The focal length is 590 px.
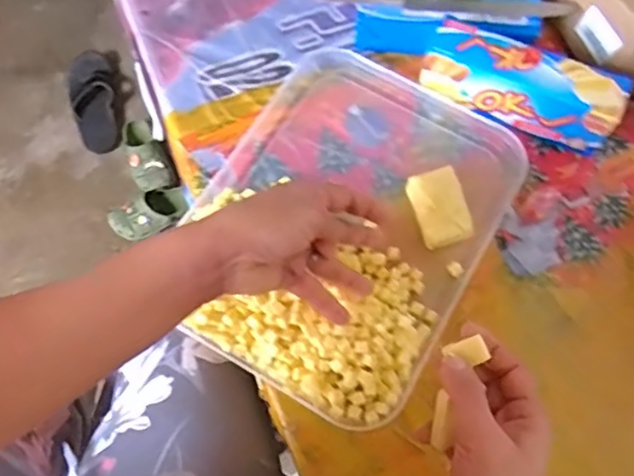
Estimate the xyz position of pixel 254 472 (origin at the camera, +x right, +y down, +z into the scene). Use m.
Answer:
(-0.052, 0.198, 0.501)

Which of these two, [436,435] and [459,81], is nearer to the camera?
[436,435]

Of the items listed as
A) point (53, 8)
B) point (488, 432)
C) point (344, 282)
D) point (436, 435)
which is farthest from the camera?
point (53, 8)

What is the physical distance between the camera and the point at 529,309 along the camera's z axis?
19.83 inches

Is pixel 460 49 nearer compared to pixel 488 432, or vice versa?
pixel 488 432

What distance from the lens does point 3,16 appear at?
1.630 meters

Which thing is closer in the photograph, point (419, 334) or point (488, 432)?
point (488, 432)

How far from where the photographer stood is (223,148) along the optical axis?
1.863ft

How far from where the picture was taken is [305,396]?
18.37 inches

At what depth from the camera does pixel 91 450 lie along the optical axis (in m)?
0.532

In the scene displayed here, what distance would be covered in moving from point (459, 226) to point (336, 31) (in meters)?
0.254

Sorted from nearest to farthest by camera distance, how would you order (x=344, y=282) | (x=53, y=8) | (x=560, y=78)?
(x=344, y=282) < (x=560, y=78) < (x=53, y=8)

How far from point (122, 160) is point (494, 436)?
48.50 inches

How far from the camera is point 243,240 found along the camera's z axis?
374 millimetres

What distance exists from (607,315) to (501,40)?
0.263m

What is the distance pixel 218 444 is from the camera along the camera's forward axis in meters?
0.500

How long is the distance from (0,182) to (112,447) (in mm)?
1097

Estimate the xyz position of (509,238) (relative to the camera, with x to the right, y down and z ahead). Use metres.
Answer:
(0.175, 0.000, 0.532)

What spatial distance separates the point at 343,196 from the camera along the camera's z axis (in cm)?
44.0

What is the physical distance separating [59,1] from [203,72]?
127.6 centimetres

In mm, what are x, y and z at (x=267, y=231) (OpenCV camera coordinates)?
(-31, -4, 377)

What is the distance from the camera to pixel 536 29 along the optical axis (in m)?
0.562

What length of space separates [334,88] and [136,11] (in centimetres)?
22.2
